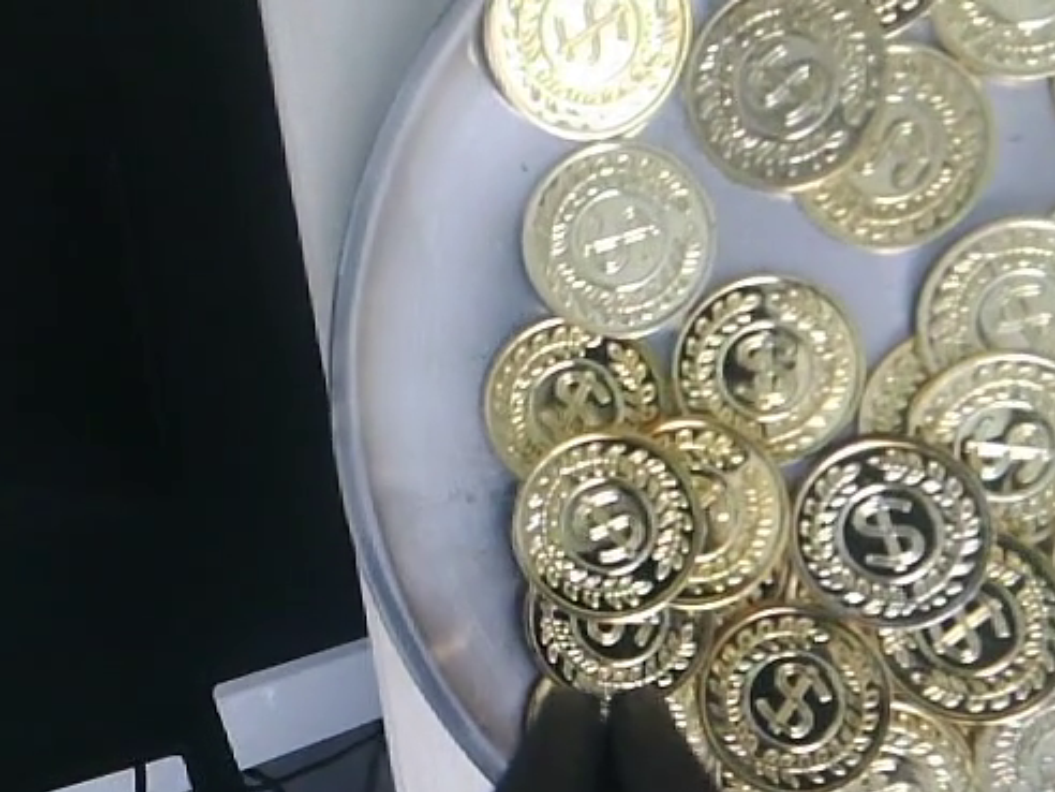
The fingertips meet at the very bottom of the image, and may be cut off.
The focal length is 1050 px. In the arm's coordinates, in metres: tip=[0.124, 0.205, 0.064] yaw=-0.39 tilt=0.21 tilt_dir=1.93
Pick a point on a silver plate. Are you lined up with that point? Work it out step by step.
Silver plate: pixel (436, 290)
Going straight down, the gripper lands at: (654, 587)
Offset right in the picture ≈ -0.041 m
Offset up in the picture ≈ 0.050 m
Picture right, in the arm's axes = (cos(yaw), sin(yaw)) = (cos(-0.39), sin(-0.39)) = (0.925, -0.380)
Picture up, in the arm's axes = (-sin(yaw), cos(yaw)) = (0.380, 0.925)
Move = offset right × picture right + offset up × picture up = -0.041 × (0.925, -0.380) + 0.050 × (0.380, 0.925) = (-0.019, 0.062) m
Goal = tip + move = (0.124, 0.205) + (-0.019, 0.062) = (0.105, 0.267) m
Length of the move = √((-0.019)² + 0.062²) = 0.065 m
Lined up (within 0.02 m)? 0.065 ≥ 0.02, so no
